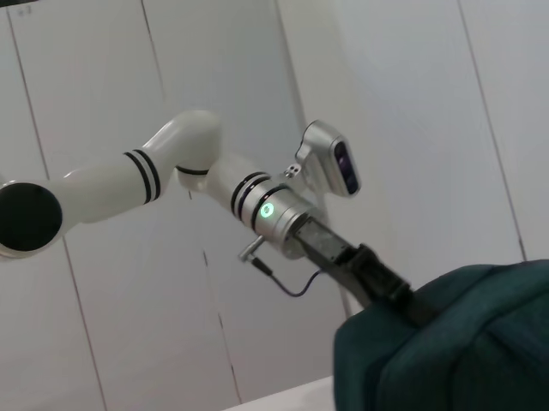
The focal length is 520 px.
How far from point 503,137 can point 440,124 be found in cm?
14.4

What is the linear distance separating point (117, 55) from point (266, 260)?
0.739 metres

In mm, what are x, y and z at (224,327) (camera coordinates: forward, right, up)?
(1553, -166, -359)

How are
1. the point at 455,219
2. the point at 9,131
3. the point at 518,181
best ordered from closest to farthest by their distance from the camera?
1. the point at 518,181
2. the point at 455,219
3. the point at 9,131

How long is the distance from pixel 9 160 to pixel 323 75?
90.4 cm

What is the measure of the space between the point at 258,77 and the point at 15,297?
941 millimetres

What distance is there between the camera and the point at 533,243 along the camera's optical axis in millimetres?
733

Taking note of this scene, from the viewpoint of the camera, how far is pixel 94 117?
1.499 meters

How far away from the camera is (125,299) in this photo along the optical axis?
1515mm

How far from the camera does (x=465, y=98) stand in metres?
0.795

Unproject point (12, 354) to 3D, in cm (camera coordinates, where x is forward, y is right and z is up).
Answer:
(147.6, -75.4, -41.4)

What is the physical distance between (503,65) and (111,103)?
44.30 inches

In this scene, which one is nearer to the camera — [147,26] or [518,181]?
[518,181]

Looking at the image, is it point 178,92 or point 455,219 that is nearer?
point 455,219

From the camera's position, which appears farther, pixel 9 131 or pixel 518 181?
pixel 9 131

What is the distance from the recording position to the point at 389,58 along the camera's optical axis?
3.159 ft

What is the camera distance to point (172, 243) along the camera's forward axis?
153.0 centimetres

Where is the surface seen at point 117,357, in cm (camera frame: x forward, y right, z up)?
(151.6, -46.9, -43.5)

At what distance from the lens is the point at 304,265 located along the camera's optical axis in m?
1.580

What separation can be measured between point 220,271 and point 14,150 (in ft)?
2.206

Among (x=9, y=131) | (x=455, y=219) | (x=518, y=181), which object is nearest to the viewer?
(x=518, y=181)

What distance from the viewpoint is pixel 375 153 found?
3.663 ft

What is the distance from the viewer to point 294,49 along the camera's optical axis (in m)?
1.481
